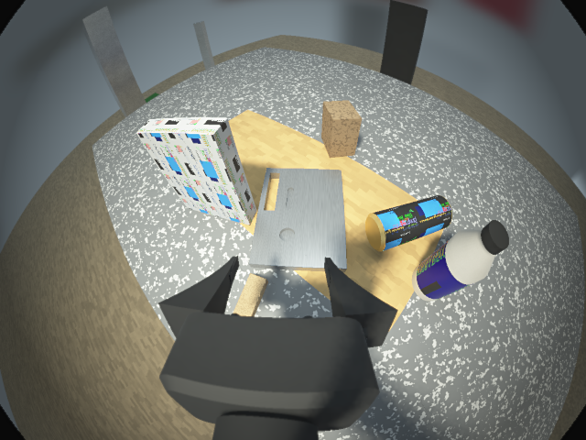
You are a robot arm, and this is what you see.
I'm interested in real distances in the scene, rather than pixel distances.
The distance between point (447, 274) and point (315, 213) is 0.19 meters.
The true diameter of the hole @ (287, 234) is 0.02 meters.
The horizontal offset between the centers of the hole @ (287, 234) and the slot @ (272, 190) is 0.08 meters.
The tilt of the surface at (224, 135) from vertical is 0°.
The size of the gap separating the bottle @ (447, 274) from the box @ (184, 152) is 0.25 meters.
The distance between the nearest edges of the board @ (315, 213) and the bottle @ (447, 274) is 0.10 meters.
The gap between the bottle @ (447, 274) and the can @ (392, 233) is 0.03 meters.
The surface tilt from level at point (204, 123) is 0°.
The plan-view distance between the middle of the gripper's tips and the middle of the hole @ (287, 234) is 0.07 meters.
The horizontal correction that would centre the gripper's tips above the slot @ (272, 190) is 0.15 meters.
